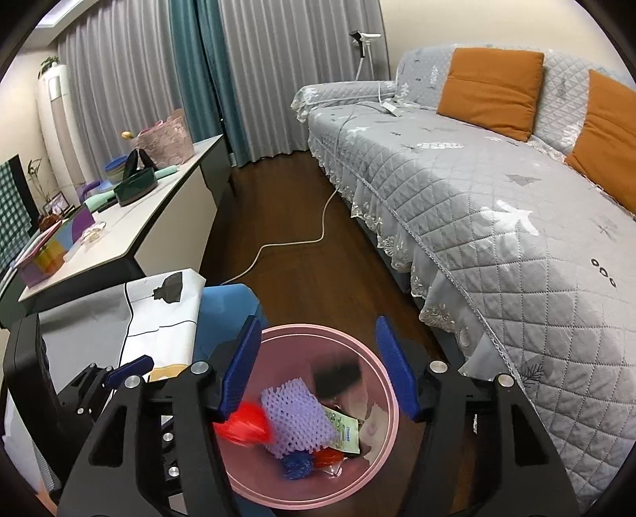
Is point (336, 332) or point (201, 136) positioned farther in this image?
point (201, 136)

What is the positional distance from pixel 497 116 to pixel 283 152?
1788 mm

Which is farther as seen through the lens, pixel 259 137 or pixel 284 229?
pixel 259 137

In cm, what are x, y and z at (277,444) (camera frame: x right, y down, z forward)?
(-6.2, 28.1, 29.5)

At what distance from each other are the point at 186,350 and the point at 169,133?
0.80 meters

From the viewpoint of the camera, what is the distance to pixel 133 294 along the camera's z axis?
1.077 ft

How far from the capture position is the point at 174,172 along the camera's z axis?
0.67 meters

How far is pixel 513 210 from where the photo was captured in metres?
0.24

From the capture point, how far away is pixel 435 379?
0.07m

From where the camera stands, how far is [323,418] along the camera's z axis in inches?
12.39

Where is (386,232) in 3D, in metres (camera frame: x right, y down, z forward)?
(0.171, -0.072, 0.589)

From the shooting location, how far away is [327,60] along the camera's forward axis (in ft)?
5.09

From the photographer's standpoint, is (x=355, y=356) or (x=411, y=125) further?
(x=411, y=125)

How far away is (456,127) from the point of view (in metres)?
0.64

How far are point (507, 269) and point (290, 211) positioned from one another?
103.8 cm

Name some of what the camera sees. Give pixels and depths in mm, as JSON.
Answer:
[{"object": "green packet", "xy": [344, 433], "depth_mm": 376}]

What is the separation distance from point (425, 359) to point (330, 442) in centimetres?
31.8

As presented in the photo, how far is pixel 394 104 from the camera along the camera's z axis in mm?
1263
